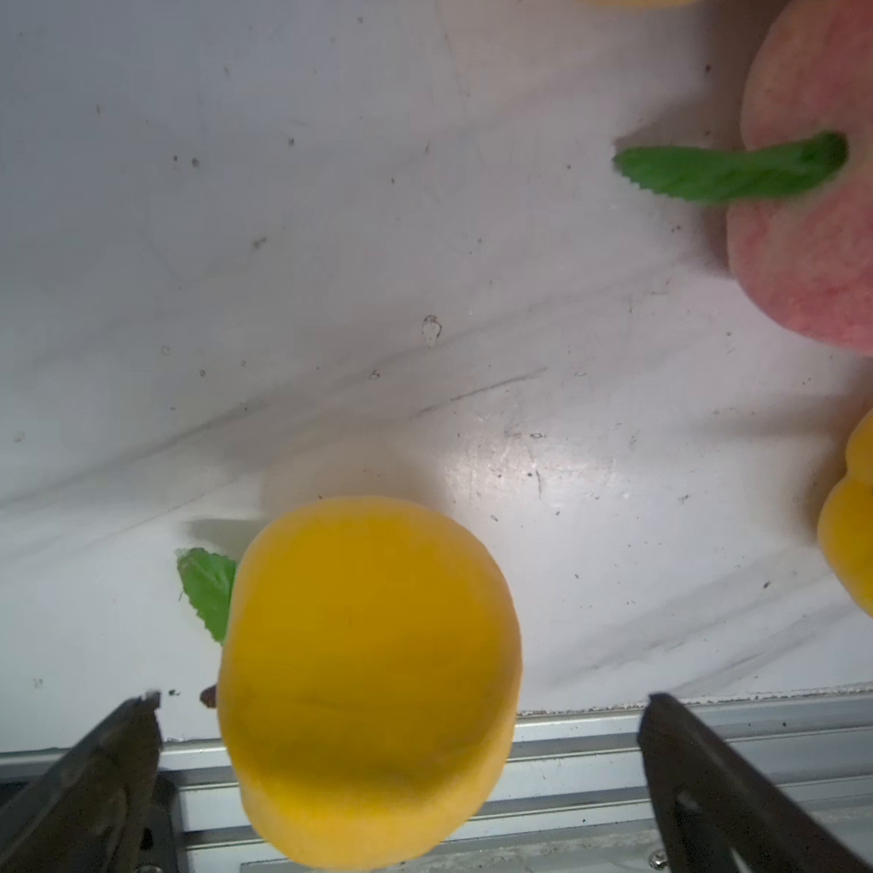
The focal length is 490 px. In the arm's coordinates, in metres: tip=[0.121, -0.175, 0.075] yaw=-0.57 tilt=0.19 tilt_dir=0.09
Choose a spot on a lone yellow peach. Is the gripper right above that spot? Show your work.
Lone yellow peach: at (367, 665)
Going straight down, the gripper lands at: (387, 716)
Offset right in the picture ≈ -0.003 m
Offset up in the picture ≈ 0.011 m
Picture right, in the arm's axes = (cos(yaw), sin(yaw)) = (cos(-0.57), sin(-0.57)) = (0.842, -0.540)
Picture up, in the arm's axes = (-sin(yaw), cos(yaw)) = (0.540, 0.842)
Move = offset right · picture right + offset up · picture up = -0.003 · (0.842, -0.540) + 0.011 · (0.540, 0.842) = (0.003, 0.011) m
Target = tip + move = (0.121, -0.175) + (0.003, 0.011) = (0.124, -0.164) m
Distance to move = √(0.003² + 0.011²) = 0.011 m
Lined up (within 0.02 m)? 0.011 < 0.02, so yes
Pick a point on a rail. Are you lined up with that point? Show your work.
Rail: at (799, 727)
Going straight down, the gripper lands at: (387, 716)
Offset right in the picture ≈ 0.189 m
Offset up in the picture ≈ -0.104 m
Picture right, in the arm's axes = (cos(yaw), sin(yaw)) = (cos(-0.57), sin(-0.57)) = (0.842, -0.540)
Picture up, in the arm's axes = (-sin(yaw), cos(yaw)) = (0.540, 0.842)
Move = offset right · picture right + offset up · picture up = 0.189 · (0.842, -0.540) + (-0.104) · (0.540, 0.842) = (0.103, -0.190) m
Target = tip + move = (0.121, -0.175) + (0.103, -0.190) = (0.224, -0.365) m
Distance to move = √(0.103² + (-0.190)²) = 0.216 m
Lined up (within 0.02 m)? 0.216 ≥ 0.02, so no
